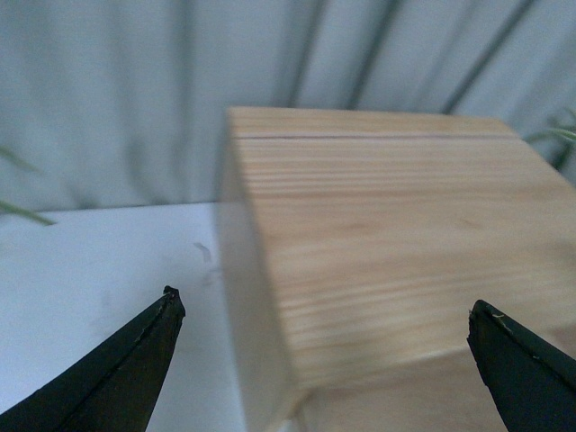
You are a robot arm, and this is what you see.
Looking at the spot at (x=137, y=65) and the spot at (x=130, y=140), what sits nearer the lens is the spot at (x=137, y=65).
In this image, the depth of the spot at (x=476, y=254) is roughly 271 millimetres.
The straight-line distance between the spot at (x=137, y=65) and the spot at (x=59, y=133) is 122 millimetres.
